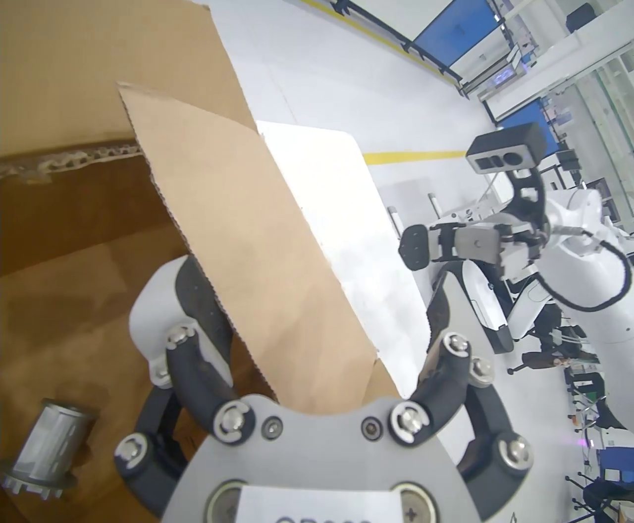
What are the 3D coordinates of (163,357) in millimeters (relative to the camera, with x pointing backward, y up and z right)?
(-73, -31, -51)

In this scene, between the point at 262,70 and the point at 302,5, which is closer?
the point at 262,70

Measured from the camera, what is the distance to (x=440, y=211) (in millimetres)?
2168

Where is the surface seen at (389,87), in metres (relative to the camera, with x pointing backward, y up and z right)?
(-2.283, 1.729, 0.659)

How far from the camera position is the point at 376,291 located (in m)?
0.491

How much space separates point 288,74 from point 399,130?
1.176 m

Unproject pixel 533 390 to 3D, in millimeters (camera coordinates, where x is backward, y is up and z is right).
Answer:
(-2497, -1458, 2382)

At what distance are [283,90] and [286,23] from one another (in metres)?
0.705

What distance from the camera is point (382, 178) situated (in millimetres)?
1759

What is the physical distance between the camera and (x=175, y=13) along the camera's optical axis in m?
0.162

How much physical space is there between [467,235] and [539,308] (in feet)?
5.580

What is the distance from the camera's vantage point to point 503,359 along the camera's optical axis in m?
2.204

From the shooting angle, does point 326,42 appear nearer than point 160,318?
No

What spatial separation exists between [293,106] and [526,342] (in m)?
3.473

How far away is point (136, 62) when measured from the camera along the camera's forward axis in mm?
146

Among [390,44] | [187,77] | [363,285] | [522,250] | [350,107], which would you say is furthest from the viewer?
[390,44]

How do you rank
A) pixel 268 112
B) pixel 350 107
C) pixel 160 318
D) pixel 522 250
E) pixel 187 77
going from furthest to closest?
pixel 350 107
pixel 268 112
pixel 522 250
pixel 187 77
pixel 160 318

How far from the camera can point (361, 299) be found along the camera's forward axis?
458 mm

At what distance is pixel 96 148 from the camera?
0.138m

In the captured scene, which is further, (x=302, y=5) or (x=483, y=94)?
(x=483, y=94)

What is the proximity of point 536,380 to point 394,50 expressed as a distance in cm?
425.3

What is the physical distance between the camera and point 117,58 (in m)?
0.139

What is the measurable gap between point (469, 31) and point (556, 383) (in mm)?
5143
